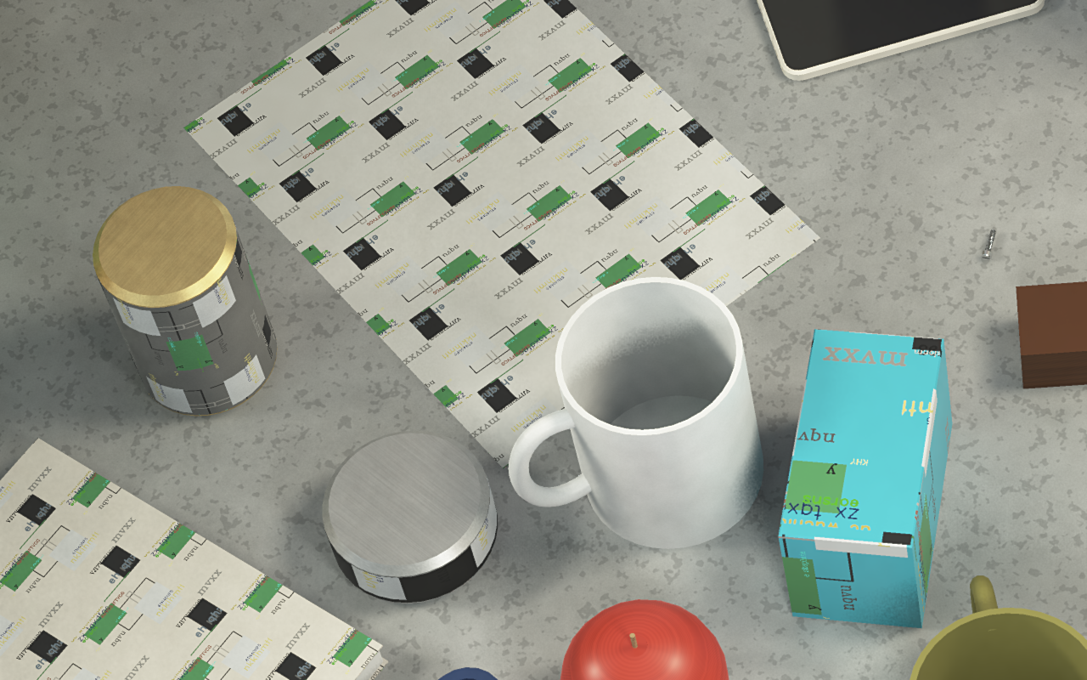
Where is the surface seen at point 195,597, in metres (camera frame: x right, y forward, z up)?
(-0.174, 1.878, -0.129)

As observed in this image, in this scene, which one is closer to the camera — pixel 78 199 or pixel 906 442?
pixel 906 442

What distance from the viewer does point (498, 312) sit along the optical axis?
196.9cm

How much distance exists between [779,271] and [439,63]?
9.47 inches

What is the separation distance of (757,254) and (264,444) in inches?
10.85

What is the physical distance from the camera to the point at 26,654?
6.148 ft

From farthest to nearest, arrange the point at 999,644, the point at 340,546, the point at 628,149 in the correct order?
the point at 628,149, the point at 340,546, the point at 999,644

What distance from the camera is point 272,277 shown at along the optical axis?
2.002 meters

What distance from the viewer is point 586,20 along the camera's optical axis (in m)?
2.068

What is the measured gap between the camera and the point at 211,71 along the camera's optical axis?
2.087m

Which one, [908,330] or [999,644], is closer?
[999,644]

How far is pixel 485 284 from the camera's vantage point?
198.0 centimetres

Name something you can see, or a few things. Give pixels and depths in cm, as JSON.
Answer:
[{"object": "mug", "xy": [1003, 644], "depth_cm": 174.7}]

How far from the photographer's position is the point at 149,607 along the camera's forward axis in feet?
6.165

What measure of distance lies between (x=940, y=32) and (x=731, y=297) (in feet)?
0.642

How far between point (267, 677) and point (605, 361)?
0.753 ft

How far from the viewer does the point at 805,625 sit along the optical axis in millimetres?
1839

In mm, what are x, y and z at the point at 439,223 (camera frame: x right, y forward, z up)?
(-56, 2006, 62)
